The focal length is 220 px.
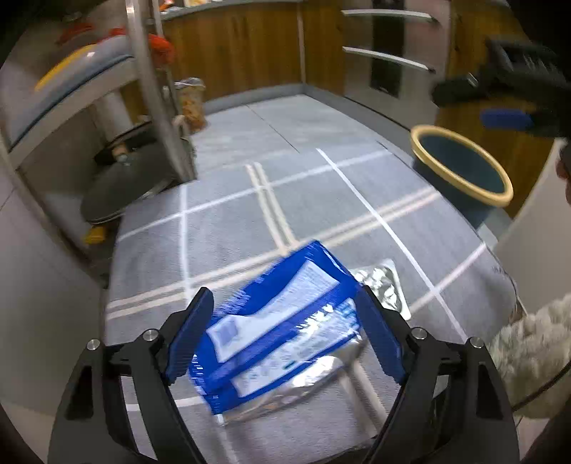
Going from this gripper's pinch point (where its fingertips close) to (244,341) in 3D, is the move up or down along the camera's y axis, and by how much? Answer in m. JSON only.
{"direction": "down", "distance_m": 0.047}

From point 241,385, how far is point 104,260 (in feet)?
1.573

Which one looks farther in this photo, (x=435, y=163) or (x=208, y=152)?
(x=208, y=152)

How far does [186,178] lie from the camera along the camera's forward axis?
375mm

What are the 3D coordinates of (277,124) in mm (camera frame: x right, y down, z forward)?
(-28, -562, 1030)

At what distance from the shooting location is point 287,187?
0.319 metres

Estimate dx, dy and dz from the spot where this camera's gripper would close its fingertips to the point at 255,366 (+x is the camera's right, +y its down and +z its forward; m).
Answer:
(-0.020, 0.062, 0.009)

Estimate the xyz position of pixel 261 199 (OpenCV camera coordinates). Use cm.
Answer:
(-3.0, -4.9, 30.6)

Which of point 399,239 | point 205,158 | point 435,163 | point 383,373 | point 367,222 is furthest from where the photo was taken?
point 205,158

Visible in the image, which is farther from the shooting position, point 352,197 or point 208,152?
point 208,152

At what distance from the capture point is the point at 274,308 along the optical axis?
6.51 inches

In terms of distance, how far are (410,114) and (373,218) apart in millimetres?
729

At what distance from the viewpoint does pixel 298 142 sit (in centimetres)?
87.6

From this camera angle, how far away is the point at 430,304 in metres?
0.185

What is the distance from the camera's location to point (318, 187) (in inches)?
12.37

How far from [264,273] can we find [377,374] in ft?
0.461

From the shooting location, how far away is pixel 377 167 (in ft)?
1.112

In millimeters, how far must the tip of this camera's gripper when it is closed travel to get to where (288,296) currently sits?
46

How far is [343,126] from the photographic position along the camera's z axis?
982mm

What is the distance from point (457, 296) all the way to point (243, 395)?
239 mm

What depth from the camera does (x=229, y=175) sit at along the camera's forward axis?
348 mm

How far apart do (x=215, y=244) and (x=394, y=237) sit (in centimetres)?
22.1

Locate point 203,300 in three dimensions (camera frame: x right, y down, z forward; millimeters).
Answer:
(-38, 32, 97)

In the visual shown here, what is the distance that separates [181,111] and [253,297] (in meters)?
0.848

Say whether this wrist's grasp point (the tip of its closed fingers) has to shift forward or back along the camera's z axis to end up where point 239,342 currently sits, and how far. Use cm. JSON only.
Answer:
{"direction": "forward", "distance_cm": 2.3}

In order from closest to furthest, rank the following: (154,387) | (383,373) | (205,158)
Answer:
(154,387)
(383,373)
(205,158)

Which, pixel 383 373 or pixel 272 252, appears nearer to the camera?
pixel 383 373
